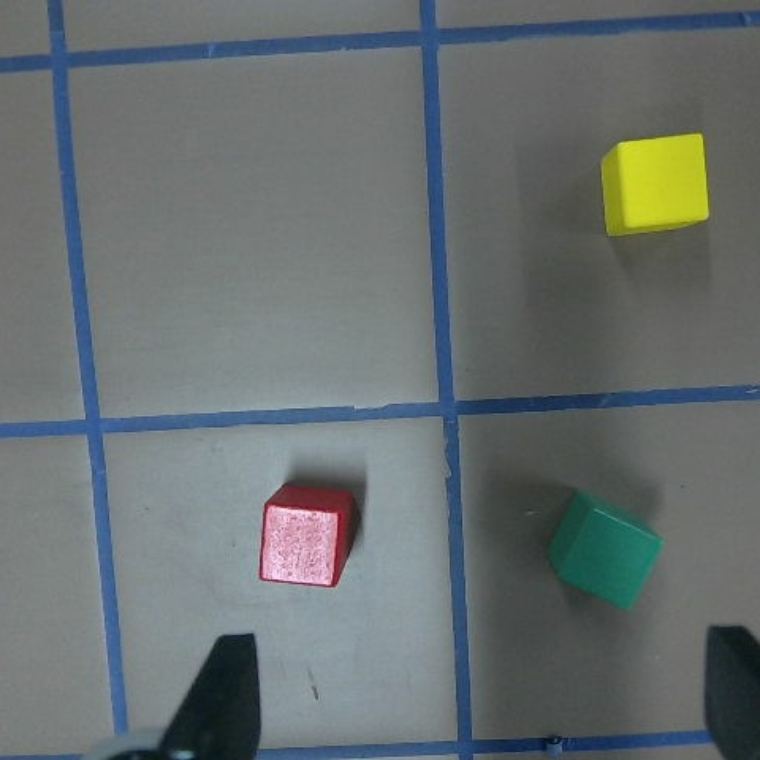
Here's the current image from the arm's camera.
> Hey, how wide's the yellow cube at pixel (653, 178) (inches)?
Roughly 2.3in.
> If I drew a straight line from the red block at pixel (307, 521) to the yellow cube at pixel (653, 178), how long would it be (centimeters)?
Roughly 29.0cm.
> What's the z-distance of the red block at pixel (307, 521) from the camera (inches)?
Roughly 17.7in.
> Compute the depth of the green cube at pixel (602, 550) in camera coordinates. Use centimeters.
Roughly 44.8cm.
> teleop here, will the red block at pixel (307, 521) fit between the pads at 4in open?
Yep.
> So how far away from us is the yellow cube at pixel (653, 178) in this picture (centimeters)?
Roughly 43.0cm.
